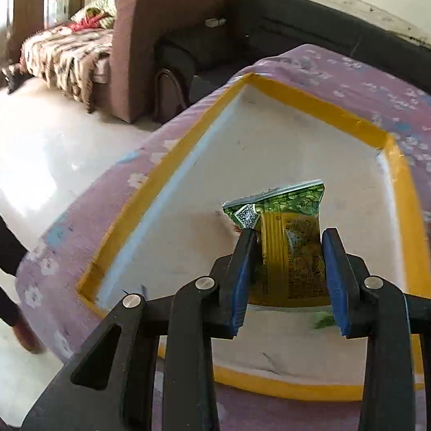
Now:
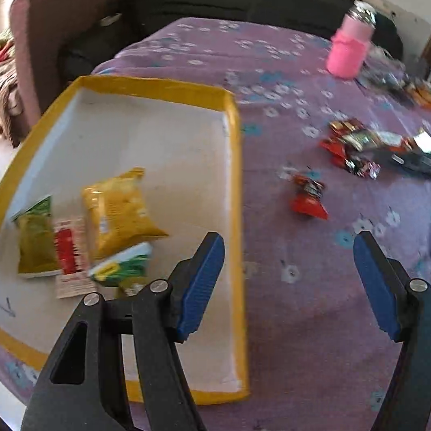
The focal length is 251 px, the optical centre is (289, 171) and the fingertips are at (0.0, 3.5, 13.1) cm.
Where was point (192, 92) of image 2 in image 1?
[360, 126]
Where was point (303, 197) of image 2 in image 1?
out of view
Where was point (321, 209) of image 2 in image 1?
out of view
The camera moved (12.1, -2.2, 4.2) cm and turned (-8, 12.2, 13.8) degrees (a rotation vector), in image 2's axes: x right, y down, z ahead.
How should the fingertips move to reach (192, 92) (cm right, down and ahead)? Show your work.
Match in image 1: (360, 126)
Lens distortion: too large to triangulate
Depth ≈ 28.2 cm
Right of the camera ≈ -11.9 cm
Down from the camera ≈ -9.7 cm
From the fingertips = (right, down, depth) − fingertips = (-11.9, -9.7, 28.2) − (0.0, 3.5, 13.1) = (-11.9, -13.2, 15.1) cm
Between the fingers? no
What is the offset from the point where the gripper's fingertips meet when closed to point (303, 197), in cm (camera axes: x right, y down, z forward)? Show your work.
Match in image 1: out of view, so can't triangulate
Depth ≈ 24.7 cm
Right of the camera = (x − centre x) × depth ÷ focal length = (303 − 289) × 24.7 ÷ 251 = 1.4 cm
Down from the camera = (y − centre y) × depth ÷ focal length = (197 − 171) × 24.7 ÷ 251 = 2.6 cm
From the fingertips = (right, down, depth) − fingertips = (1.4, 2.6, 24.7) − (0.0, 3.5, 13.1) = (1.4, -0.9, 11.6) cm
Between the fingers? no
